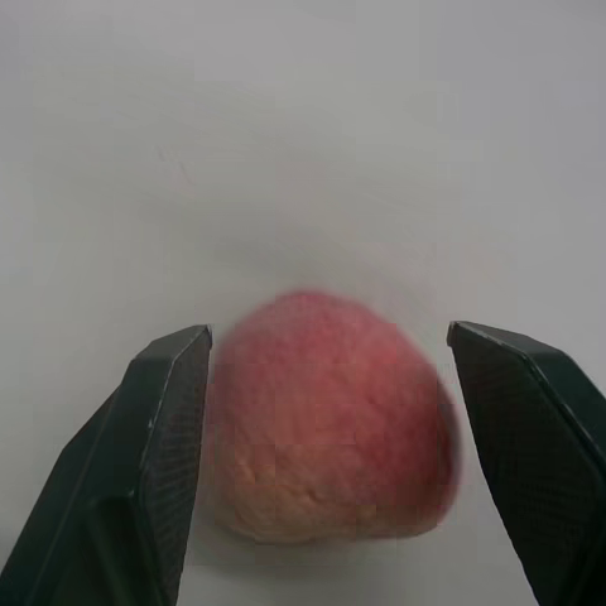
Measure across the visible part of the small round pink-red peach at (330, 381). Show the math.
True size ~ 4.6 cm
Opposite edges: (330, 294), (330, 539)
Size in the image = 539 - 294 = 245 px
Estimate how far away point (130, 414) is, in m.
0.07
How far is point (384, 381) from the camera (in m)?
0.09
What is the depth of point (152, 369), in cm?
7.2
